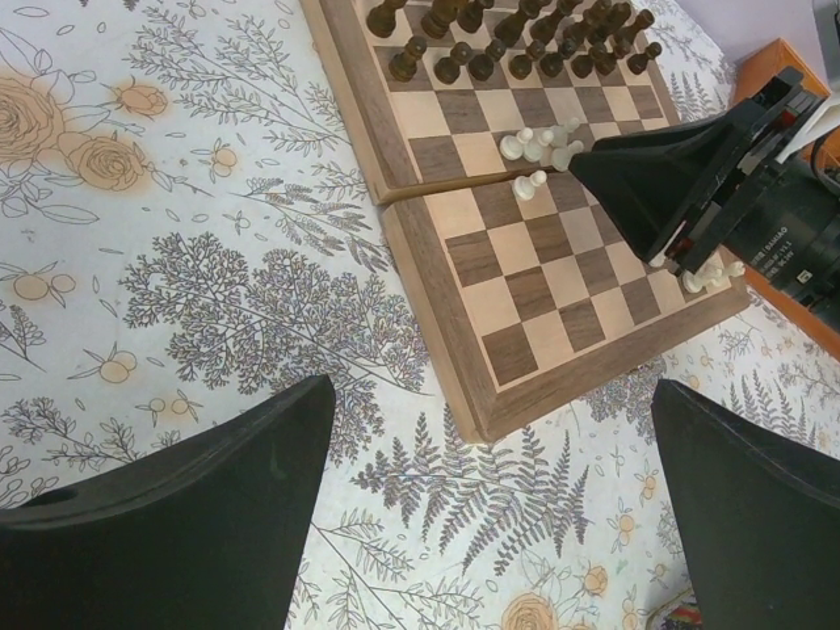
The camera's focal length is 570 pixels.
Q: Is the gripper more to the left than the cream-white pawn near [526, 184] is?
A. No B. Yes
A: B
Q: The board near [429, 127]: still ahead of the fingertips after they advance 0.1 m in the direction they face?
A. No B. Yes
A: B
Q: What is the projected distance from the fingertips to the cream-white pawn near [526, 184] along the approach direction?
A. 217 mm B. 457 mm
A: A
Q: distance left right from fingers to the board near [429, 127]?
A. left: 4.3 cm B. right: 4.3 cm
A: A
